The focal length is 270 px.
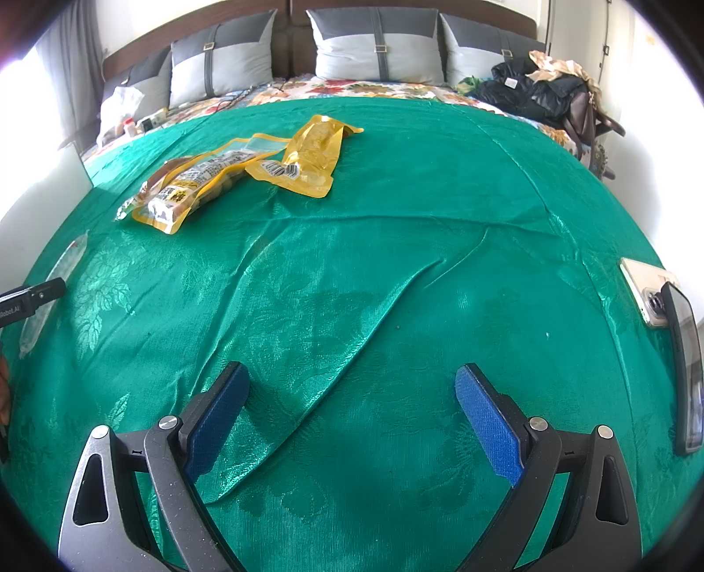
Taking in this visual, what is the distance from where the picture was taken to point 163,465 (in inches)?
1.82

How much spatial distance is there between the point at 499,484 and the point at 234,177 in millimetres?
265

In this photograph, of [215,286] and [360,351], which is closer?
[360,351]

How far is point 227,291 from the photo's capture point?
14.1cm

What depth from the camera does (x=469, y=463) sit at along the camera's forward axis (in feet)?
0.283

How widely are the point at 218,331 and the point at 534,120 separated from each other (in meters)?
1.123

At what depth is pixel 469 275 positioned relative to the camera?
0.471 feet

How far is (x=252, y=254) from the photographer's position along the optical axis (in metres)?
0.157

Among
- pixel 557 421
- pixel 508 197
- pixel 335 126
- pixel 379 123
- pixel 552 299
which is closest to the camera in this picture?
pixel 557 421

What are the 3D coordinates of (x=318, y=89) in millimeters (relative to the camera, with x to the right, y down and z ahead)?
(-101, -691, 741)

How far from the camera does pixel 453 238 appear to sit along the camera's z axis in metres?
0.161

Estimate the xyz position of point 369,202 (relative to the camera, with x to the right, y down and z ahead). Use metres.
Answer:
(0.015, -0.062, 0.185)

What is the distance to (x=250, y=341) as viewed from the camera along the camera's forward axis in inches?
4.82

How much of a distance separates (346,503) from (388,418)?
0.040 m

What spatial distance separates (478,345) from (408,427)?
0.052m

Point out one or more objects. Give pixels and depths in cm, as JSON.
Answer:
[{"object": "peanut pack", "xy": [194, 185], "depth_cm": 17.4}]

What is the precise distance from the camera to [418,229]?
166 millimetres
